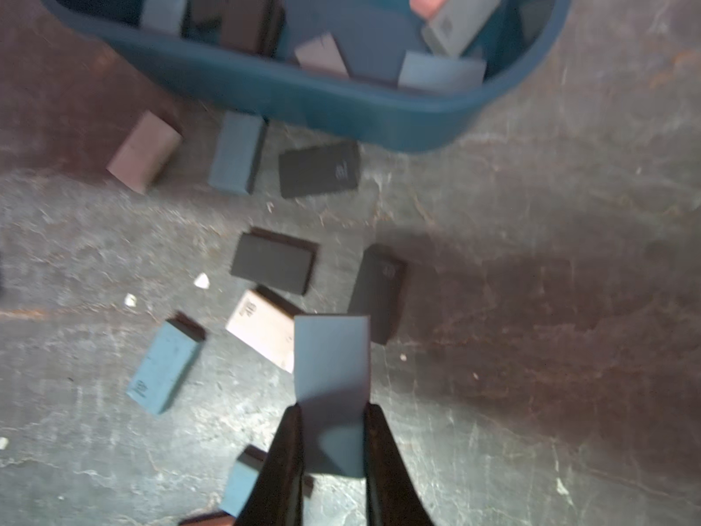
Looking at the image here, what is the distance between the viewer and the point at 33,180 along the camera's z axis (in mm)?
191

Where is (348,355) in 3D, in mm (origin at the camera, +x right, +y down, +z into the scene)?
(-1, 27, 93)

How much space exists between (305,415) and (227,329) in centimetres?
9.1

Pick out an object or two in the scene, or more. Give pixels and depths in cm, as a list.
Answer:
- storage box [284,100]: 14.2 cm

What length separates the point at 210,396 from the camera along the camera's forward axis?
170 mm

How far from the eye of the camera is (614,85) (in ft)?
0.57

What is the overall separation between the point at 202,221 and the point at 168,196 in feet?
0.10

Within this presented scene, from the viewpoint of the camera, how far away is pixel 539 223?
0.17 metres

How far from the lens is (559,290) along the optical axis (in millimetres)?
164

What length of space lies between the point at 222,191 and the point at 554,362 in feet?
0.69

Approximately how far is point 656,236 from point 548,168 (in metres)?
0.06

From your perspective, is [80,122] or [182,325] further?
[80,122]

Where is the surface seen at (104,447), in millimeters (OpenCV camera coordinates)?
(-148, 103, 170)

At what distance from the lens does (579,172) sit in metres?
0.17

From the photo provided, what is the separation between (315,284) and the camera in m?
0.17

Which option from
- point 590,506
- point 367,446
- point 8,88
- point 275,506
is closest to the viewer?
point 275,506

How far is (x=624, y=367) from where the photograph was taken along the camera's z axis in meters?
0.16

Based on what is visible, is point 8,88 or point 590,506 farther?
point 8,88
